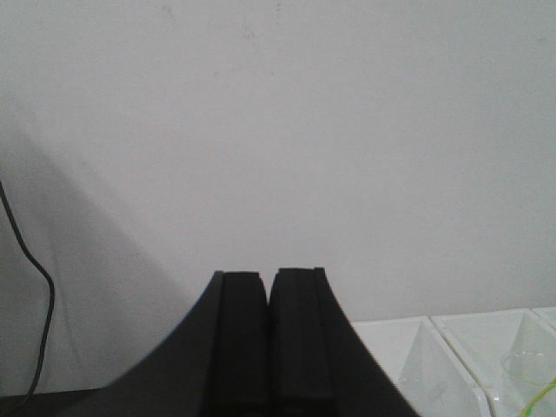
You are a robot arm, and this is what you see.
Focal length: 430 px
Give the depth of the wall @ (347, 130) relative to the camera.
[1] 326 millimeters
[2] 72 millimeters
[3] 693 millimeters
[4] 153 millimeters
3
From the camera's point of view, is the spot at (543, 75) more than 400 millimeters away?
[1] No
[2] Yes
2
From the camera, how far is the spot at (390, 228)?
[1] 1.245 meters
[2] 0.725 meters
2
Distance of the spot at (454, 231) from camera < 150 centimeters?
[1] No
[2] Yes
2
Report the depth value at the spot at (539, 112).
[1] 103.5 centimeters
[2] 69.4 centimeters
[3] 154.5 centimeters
2
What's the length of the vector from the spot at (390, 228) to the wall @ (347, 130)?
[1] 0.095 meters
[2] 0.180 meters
2
